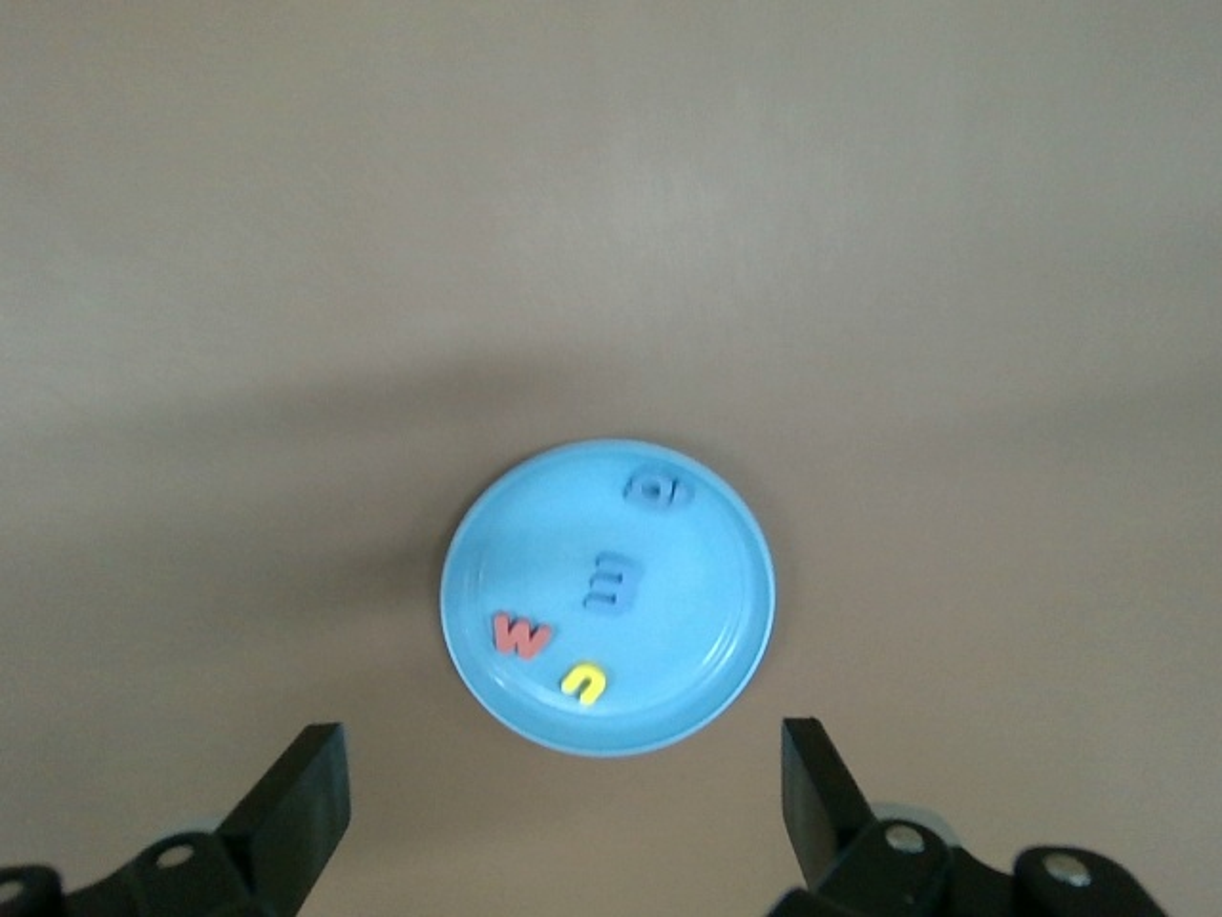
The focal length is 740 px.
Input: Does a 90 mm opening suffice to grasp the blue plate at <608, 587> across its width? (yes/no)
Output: no
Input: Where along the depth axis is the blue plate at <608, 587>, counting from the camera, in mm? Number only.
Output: 451
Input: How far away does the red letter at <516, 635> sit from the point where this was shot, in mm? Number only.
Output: 452
